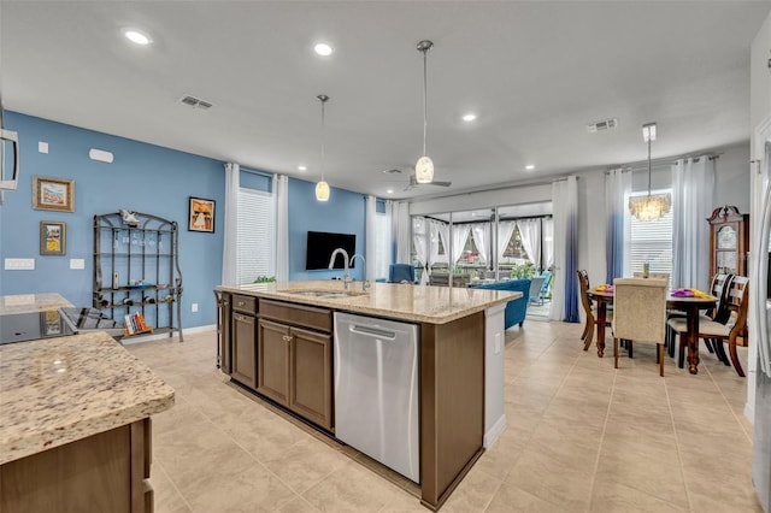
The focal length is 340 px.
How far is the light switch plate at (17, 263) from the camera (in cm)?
360.9
